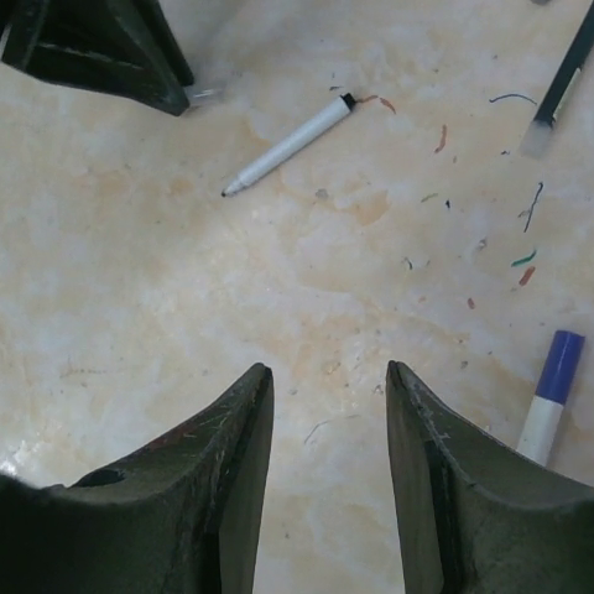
> To measure how far the cap at column 568, row 343 is from the gripper, holding the tape's zero end at the gripper, which way would the tape run as seen from the camera, left or right?
right
> Reading the camera's view from left to right, is the gripper reached before the cap at column 568, row 343?
yes
